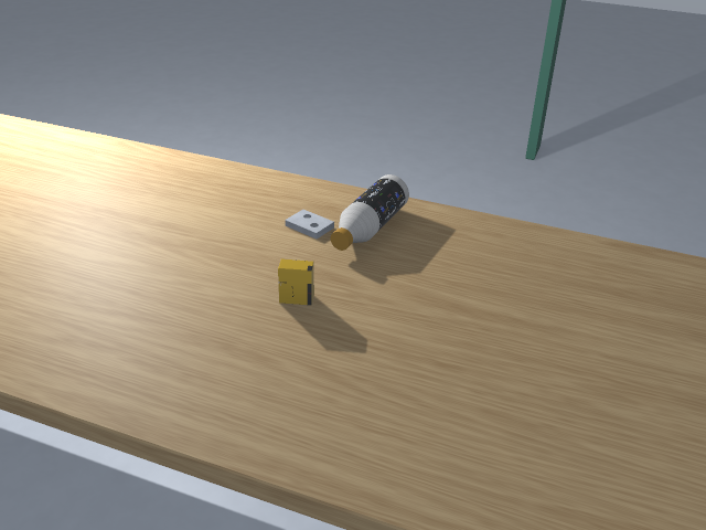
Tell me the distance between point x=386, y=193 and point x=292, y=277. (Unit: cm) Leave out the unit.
24.8
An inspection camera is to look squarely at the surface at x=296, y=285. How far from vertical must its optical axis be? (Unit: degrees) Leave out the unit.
90
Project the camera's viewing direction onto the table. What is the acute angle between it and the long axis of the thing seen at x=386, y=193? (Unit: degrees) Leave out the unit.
27
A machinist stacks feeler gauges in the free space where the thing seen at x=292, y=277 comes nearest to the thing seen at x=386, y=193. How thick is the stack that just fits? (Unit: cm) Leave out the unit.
9.7
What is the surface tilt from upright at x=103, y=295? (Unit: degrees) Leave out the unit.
90
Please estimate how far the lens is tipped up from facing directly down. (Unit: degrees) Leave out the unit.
56
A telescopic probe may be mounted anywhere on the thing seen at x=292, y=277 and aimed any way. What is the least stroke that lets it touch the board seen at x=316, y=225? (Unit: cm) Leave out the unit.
14.3
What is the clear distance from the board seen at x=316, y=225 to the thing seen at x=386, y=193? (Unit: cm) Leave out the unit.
2.3
